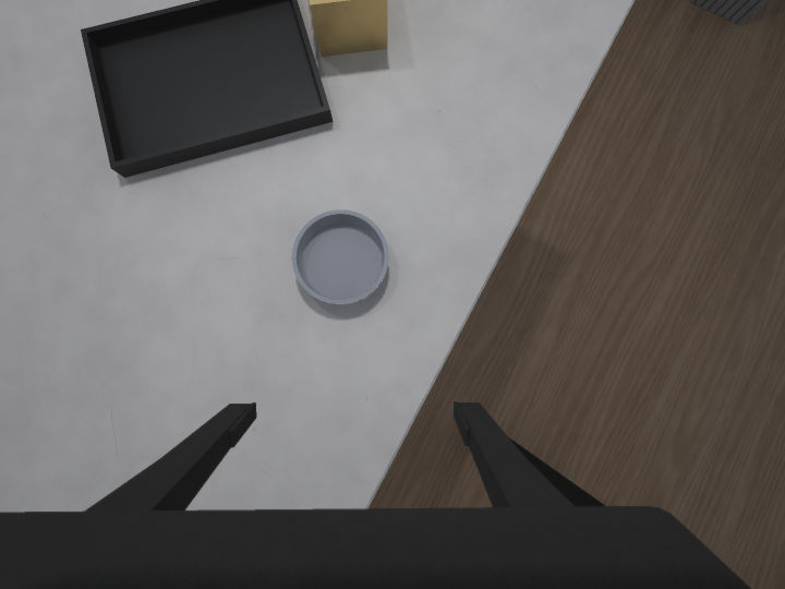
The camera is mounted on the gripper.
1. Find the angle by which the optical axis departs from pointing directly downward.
around 8°
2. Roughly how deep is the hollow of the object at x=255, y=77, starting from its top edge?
around 1.2 centimeters
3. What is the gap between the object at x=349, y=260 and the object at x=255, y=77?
around 7.5 centimeters
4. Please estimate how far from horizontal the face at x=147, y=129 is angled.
around 0°
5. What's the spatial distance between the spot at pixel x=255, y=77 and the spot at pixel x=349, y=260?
around 16.1 centimeters
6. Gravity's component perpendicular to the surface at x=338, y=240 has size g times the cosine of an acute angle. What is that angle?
around 0°
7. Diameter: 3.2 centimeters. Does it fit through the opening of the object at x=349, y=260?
yes
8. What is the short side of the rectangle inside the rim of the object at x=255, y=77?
around 10.6 centimeters
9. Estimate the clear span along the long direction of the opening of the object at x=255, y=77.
around 15.4 centimeters
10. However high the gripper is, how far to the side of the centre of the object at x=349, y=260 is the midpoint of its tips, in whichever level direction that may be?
around 8.6 centimeters
